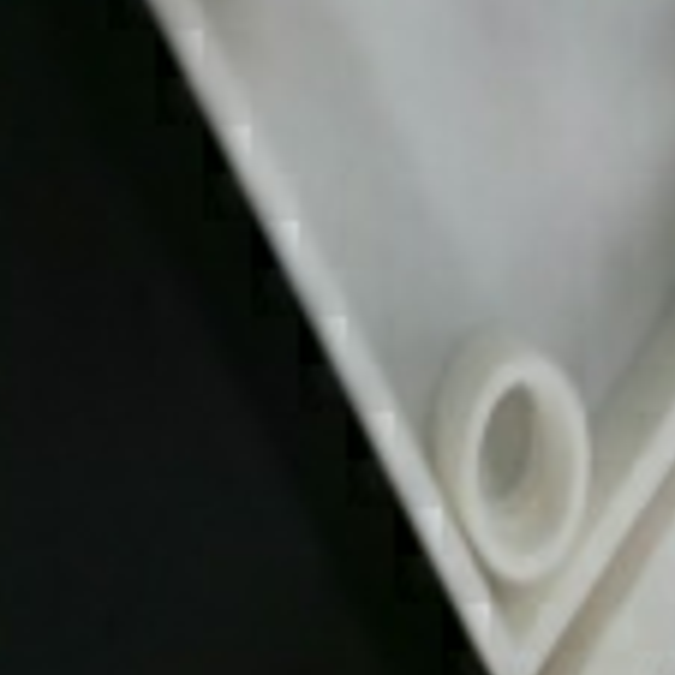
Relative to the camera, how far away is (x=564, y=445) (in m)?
0.244

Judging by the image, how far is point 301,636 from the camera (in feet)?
0.855

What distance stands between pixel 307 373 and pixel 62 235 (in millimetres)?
67

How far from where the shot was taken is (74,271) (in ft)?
0.789

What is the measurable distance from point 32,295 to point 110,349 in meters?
0.021

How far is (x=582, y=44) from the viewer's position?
25.8cm

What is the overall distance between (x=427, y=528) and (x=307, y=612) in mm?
43

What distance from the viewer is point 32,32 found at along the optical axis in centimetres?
23.3

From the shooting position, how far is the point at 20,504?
0.798ft

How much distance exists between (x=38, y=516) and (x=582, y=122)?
0.157 meters

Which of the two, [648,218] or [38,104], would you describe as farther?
[648,218]

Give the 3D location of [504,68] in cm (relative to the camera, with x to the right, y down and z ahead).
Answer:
(4.5, -4.0, 25.4)

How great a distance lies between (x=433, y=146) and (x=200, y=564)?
8.9 cm

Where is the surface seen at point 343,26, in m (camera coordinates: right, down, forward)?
(0.002, -0.045, 0.245)

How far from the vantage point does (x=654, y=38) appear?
26.1 cm

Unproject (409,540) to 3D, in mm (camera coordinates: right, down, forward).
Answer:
(20, 32, 264)

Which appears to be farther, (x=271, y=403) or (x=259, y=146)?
(x=271, y=403)

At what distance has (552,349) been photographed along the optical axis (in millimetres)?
263

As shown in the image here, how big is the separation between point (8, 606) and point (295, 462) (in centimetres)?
7.8

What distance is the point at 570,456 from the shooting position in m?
0.243
